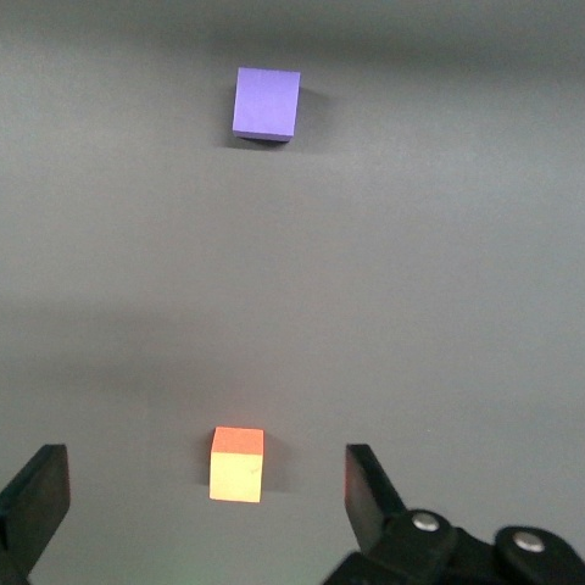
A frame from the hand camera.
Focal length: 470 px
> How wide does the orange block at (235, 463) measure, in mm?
61mm
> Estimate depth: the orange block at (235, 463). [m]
0.547m
